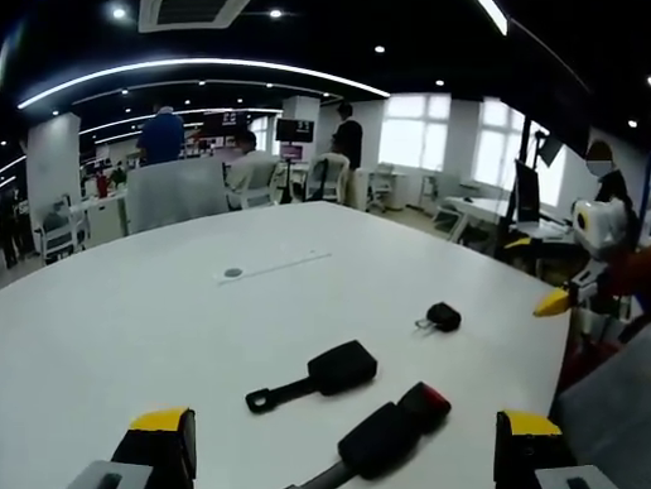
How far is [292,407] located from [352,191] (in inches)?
150.80

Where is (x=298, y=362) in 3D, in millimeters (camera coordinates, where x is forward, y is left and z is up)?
(320, 37, -150)

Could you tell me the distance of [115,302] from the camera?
1.364 ft

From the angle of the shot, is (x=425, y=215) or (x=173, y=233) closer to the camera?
(x=173, y=233)

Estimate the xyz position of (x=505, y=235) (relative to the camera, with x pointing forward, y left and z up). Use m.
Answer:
(0.850, -0.676, 0.058)

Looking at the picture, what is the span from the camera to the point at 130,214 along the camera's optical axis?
2.974 feet

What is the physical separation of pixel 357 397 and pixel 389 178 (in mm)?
4751

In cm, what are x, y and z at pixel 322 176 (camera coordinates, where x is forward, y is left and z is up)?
(298.1, 4.2, 78.0)

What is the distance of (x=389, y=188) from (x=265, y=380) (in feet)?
15.58

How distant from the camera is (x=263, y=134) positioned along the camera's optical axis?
6142 millimetres

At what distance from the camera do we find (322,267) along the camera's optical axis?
605mm

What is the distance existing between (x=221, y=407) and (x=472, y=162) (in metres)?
4.72

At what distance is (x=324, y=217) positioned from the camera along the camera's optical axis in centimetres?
103.8

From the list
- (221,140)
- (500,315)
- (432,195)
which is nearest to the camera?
(500,315)

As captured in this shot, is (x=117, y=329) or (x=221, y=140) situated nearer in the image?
(x=117, y=329)

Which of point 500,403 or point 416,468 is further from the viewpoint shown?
point 500,403

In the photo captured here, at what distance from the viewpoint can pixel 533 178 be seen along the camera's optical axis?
30.78 inches

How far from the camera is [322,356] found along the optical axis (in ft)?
0.97

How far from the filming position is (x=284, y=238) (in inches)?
30.94

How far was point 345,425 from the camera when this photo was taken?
230 mm

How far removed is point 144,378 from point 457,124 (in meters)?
5.04

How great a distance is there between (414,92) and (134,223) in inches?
209.72

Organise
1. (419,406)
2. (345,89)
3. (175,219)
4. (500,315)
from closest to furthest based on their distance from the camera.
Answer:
(419,406), (500,315), (175,219), (345,89)
